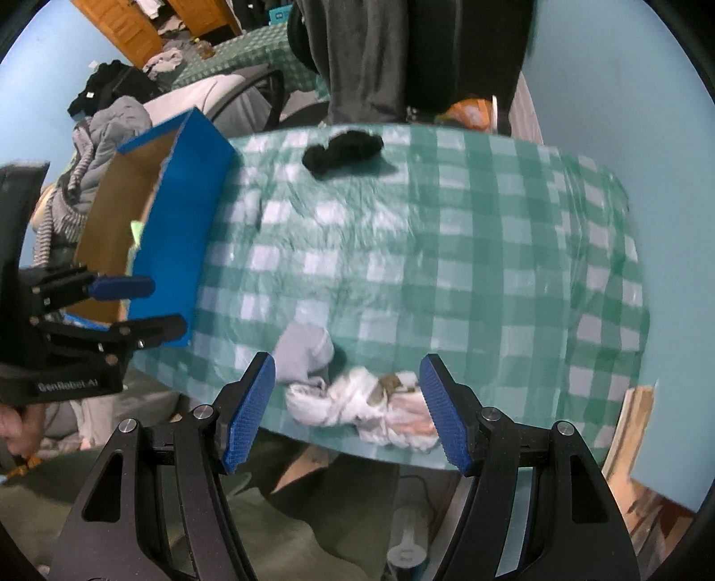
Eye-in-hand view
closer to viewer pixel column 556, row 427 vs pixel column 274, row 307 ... pixel column 556, row 427
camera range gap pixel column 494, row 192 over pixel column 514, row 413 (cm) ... 4.7
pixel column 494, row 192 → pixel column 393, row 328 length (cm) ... 17.7
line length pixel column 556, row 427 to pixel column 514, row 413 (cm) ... 17.4
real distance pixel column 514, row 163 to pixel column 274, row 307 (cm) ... 31.4
